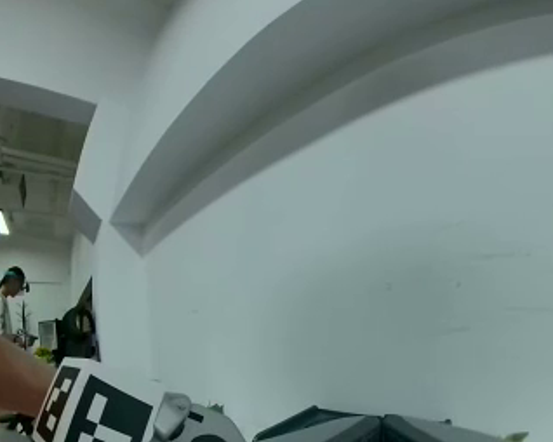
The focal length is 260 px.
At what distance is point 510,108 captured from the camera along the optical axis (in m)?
0.260

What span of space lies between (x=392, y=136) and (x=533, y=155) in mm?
212

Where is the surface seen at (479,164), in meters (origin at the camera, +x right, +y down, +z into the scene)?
(0.252, -0.090, 0.278)

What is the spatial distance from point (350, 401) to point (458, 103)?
49.4 cm

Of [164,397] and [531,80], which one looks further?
[531,80]

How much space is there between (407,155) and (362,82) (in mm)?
195

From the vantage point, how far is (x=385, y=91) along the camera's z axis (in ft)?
1.393

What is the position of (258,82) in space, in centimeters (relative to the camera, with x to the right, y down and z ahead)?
(-5.2, -29.7, 58.5)

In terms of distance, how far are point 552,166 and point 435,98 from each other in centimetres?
20.3

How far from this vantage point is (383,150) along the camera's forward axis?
15.65 inches

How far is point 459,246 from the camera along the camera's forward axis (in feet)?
0.900

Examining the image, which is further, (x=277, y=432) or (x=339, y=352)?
(x=339, y=352)

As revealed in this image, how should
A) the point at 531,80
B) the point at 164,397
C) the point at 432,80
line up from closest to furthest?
the point at 164,397, the point at 531,80, the point at 432,80

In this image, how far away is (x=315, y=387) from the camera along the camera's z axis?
0.399 metres

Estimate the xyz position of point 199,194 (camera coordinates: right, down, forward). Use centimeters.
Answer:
(-23.7, -8.5, 86.4)

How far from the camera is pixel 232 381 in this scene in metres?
0.590

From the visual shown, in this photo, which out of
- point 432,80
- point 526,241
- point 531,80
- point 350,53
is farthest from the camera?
point 350,53

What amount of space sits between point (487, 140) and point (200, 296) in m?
0.753

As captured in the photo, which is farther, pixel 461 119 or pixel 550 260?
pixel 461 119

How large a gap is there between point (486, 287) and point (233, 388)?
0.603m

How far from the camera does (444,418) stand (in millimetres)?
226

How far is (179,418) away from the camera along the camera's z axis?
0.557 ft

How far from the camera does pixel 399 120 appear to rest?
0.389 m
